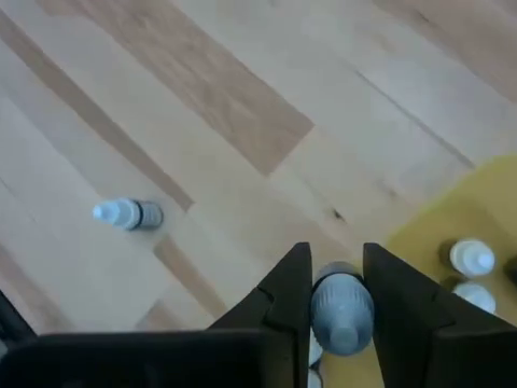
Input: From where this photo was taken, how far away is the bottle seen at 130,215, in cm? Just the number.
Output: 20.2
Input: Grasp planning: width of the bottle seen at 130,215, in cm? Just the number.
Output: 1.8
